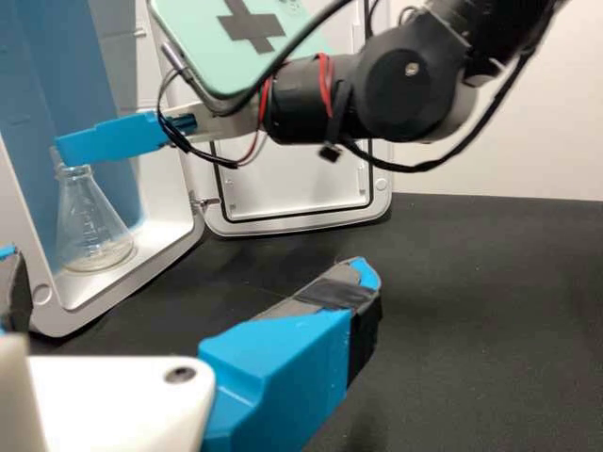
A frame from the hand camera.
Question: Is it the case that the flask @ x=89, y=221 is closer to the camera than the spot at x=553, y=363? Return a boolean.
Answer: False

Question: From where this photo was taken, how far away is the spot at x=268, y=192?
Answer: ~0.593 m.

Question: In this picture, how far from the camera is the spot at x=348, y=157?
Answer: ~0.581 m.

Question: What is the depth value of the spot at x=502, y=191?
Answer: ~0.668 m.

Question: I'm trying to figure out if the spot at x=252, y=305 or the spot at x=545, y=167 is closer to the camera. Which?
Answer: The spot at x=252, y=305.

